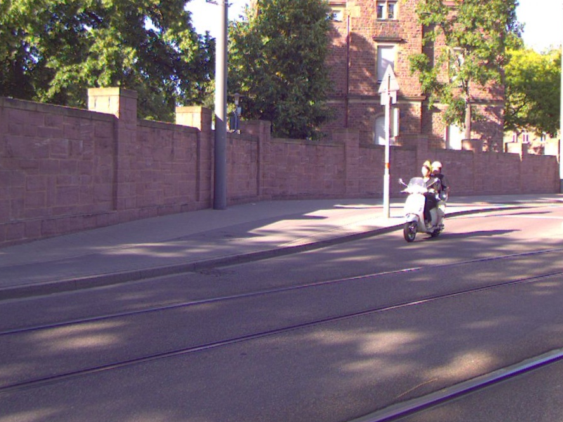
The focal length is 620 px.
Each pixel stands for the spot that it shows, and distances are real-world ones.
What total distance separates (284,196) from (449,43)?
93.6 ft

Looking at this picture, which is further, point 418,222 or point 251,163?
point 251,163

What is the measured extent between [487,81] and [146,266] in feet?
137

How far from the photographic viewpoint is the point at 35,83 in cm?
4100

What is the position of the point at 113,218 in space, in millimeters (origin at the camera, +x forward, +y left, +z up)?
(12645, 3457, -154)

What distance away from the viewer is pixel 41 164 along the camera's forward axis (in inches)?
412

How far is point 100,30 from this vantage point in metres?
30.9

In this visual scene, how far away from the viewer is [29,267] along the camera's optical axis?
7.87 metres

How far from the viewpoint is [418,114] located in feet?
147

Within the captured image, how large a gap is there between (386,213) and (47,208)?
31.2ft

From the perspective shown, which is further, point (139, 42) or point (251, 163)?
point (139, 42)

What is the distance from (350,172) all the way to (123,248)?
16.3 metres

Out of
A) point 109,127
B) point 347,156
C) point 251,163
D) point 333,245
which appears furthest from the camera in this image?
point 347,156

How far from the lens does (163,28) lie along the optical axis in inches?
1229

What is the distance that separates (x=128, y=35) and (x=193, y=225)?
21.9m

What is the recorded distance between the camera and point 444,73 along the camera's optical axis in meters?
45.0

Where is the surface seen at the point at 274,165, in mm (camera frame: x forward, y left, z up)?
(22007, 292, 1561)

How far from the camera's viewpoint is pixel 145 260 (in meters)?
8.68

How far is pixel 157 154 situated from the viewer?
14.5m

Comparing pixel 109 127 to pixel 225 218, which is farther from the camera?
pixel 225 218

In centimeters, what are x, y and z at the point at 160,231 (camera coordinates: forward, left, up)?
(1139, 225, -37)

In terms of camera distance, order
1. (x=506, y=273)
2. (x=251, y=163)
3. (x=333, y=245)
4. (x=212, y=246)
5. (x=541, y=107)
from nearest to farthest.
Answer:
(x=506, y=273)
(x=212, y=246)
(x=333, y=245)
(x=251, y=163)
(x=541, y=107)

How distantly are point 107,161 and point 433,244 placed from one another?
652cm
